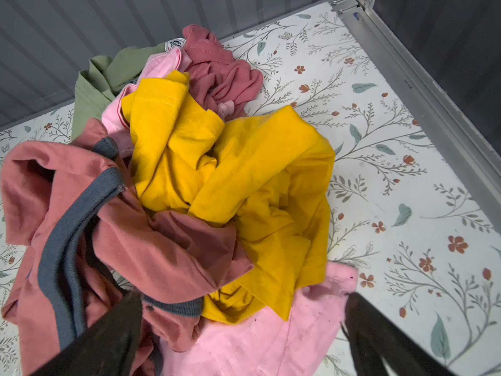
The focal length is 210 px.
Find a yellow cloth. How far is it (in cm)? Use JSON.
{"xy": [255, 182], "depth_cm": 20.2}
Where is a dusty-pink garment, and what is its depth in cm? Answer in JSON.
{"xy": [266, 346], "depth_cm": 20.1}
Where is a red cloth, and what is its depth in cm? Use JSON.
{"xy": [224, 80], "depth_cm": 30.7}
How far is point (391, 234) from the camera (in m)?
0.224
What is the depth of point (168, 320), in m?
0.193
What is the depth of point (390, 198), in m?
0.238
